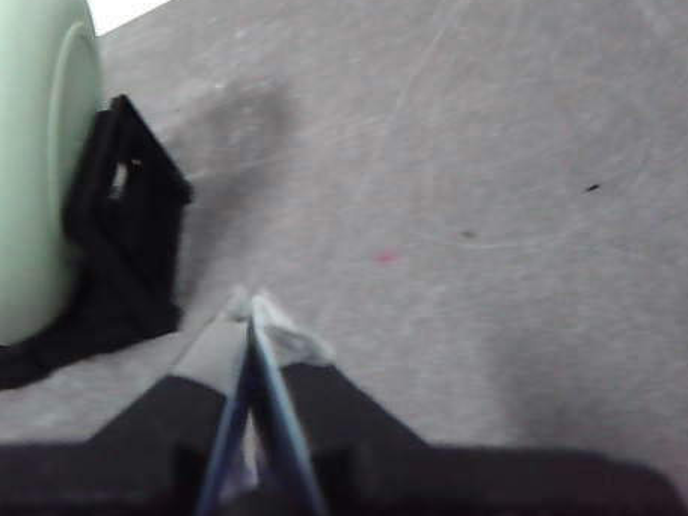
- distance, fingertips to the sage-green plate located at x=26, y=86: 0.153 m
